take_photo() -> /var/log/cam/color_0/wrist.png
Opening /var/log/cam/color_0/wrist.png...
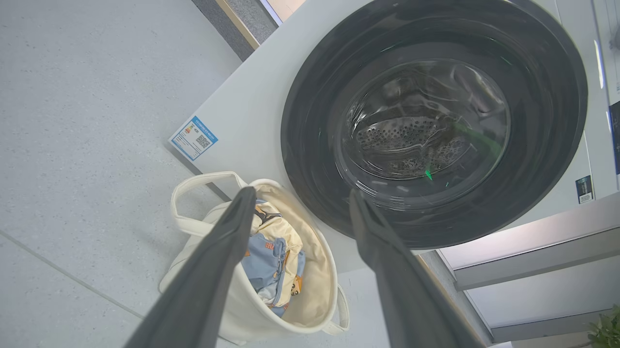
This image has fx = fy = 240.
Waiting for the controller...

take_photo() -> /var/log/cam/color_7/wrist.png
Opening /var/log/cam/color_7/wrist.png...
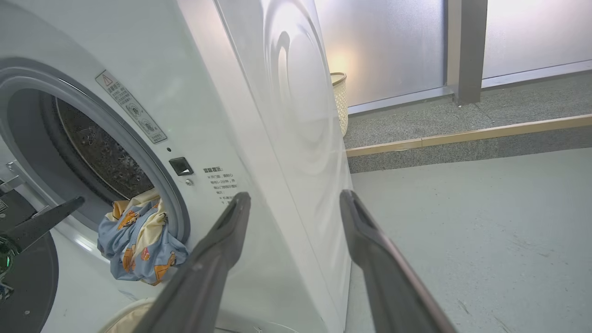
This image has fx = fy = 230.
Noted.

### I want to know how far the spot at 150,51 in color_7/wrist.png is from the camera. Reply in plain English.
Along the camera's viewing axis, the spot at 150,51 in color_7/wrist.png is 0.172 metres out.

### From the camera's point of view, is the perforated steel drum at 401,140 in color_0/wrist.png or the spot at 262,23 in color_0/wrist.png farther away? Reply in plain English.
When the spot at 262,23 in color_0/wrist.png and the perforated steel drum at 401,140 in color_0/wrist.png are compared by camera distance, the farther is the spot at 262,23 in color_0/wrist.png.

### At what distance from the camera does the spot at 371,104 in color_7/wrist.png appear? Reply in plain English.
The spot at 371,104 in color_7/wrist.png is at a depth of 1.124 metres.

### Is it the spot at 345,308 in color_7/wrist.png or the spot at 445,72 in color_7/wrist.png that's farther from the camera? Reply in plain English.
Depth comparison of the spot at 345,308 in color_7/wrist.png and the spot at 445,72 in color_7/wrist.png: the farther is the spot at 445,72 in color_7/wrist.png.

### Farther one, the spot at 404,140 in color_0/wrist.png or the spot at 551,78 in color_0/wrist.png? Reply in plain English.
Between the spot at 551,78 in color_0/wrist.png and the spot at 404,140 in color_0/wrist.png, the one that lies farther from the camera is the spot at 404,140 in color_0/wrist.png.

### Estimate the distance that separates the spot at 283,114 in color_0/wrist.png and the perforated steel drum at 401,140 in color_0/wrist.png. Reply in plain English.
The spot at 283,114 in color_0/wrist.png and the perforated steel drum at 401,140 in color_0/wrist.png are 0.244 metres apart.

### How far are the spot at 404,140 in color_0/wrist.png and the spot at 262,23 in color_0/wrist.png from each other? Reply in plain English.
The spot at 262,23 in color_0/wrist.png lies at a distance from the spot at 404,140 in color_0/wrist.png of about 0.940 metres.

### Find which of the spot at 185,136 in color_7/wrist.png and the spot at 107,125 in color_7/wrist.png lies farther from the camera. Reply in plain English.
Out of the spot at 185,136 in color_7/wrist.png and the spot at 107,125 in color_7/wrist.png, the one further from the camera is the spot at 107,125 in color_7/wrist.png.

